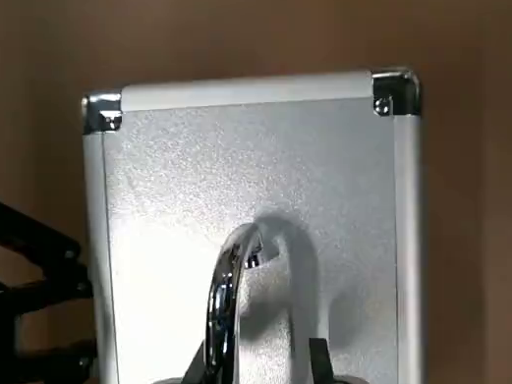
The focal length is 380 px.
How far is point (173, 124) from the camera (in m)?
0.173
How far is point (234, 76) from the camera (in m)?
0.324
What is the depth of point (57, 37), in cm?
33.4
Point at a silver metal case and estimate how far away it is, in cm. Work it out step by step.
Position in the image: (308, 156)
Edge pixels: (92, 274), (420, 257)
Apparent size = sqrt((420 - 92)**2 + (274 - 257)**2) = 328 px
Real size ~ 15.5 cm
Distance from the camera = focal length * real size / apparent size = 380 * 15.5 / 328 = 18.0 cm
